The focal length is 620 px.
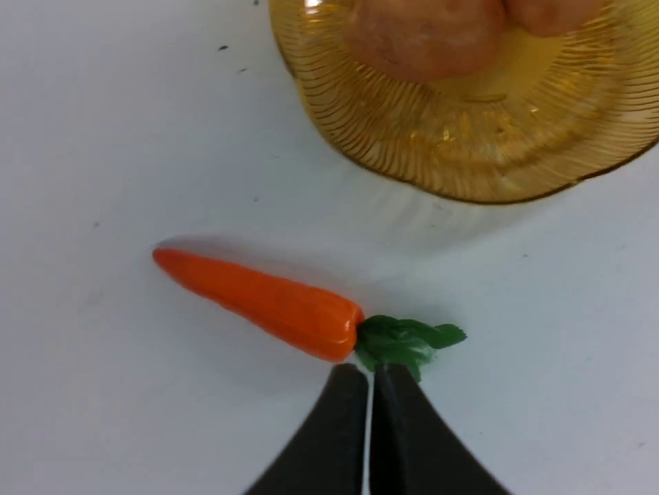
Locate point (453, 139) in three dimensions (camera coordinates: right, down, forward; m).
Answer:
(0.075, -0.065, 0.373)

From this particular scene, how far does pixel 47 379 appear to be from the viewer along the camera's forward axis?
408 millimetres

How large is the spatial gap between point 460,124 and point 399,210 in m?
0.064

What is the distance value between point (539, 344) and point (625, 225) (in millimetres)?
86

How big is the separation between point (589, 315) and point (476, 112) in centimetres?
13.9

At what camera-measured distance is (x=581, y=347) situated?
35.6cm

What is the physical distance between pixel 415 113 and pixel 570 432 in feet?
0.687

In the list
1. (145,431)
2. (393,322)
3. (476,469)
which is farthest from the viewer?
(145,431)

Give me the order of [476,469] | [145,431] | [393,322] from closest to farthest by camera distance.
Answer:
[476,469] < [393,322] < [145,431]

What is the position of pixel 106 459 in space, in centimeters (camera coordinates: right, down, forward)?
(-14.0, 13.3, 39.6)

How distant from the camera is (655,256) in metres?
0.355

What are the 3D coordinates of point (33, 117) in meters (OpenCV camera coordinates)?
(-0.199, -0.088, 0.429)

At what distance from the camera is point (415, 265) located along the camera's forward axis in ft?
1.235

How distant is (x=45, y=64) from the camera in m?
0.432

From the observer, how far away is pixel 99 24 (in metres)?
0.429

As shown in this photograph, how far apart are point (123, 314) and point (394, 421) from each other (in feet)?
1.128

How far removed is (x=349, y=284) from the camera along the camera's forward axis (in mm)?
382

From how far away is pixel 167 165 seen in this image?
0.410 metres

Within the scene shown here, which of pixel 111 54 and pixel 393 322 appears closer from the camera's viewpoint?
pixel 393 322

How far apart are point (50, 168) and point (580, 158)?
336 millimetres

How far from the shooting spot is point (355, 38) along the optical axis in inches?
14.87

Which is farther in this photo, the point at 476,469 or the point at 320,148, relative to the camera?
the point at 320,148
